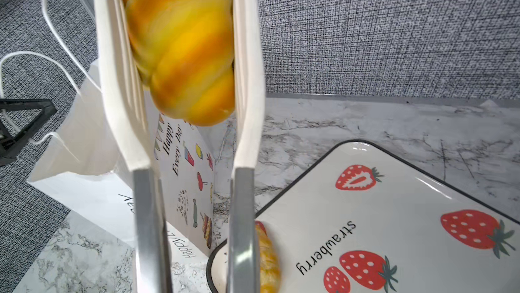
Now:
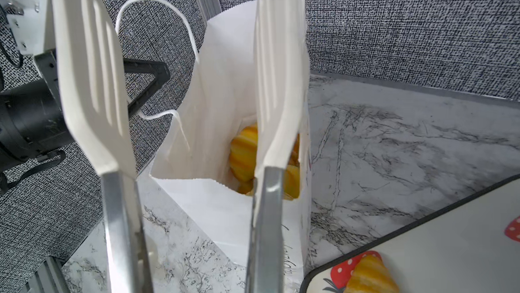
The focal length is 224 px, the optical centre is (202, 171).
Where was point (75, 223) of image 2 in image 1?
[7, 269]
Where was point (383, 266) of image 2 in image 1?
[262, 230]
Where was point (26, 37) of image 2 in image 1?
out of view
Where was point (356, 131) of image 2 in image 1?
hidden
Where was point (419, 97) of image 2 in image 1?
[283, 101]
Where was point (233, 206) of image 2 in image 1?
[96, 193]
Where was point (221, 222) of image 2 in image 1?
[105, 214]
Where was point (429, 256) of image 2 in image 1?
[292, 215]
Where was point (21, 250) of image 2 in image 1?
out of view
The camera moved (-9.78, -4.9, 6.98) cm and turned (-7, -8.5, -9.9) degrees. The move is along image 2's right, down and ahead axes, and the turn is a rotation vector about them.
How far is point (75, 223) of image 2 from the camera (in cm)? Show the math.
In image 1: (7, 269)
Lens distortion: small, but non-square pixels can throw off triangulation
Depth: about 59.1 cm
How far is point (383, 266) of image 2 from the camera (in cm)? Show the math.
In image 1: (262, 230)
Lens distortion: small, but non-square pixels can throw off triangulation
Depth: about 28.5 cm
